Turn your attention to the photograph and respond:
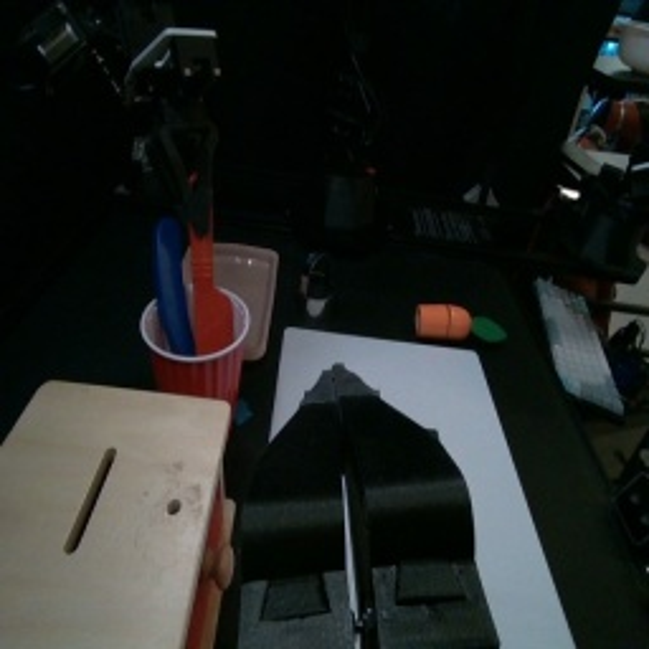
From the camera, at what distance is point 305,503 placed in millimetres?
73

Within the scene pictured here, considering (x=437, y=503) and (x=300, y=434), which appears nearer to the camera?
(x=437, y=503)

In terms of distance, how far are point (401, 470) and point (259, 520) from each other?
1.15 inches

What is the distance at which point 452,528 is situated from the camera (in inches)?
2.77

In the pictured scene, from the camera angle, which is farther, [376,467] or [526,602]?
[526,602]

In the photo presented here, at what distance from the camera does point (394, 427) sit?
98 mm

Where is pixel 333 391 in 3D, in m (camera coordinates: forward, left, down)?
(0.129, -0.002, 0.016)

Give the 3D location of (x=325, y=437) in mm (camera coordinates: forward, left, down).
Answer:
(95, 0, 20)

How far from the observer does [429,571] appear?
7.0 centimetres

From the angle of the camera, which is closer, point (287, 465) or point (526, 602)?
point (287, 465)

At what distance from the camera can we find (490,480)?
0.382 metres

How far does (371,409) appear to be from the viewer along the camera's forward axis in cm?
10.9

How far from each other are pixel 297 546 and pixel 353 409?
0.044 m

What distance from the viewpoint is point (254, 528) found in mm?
70

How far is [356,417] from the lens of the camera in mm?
105

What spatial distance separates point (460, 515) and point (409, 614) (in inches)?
0.62

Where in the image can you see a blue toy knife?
(173, 275)

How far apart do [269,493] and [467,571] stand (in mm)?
38
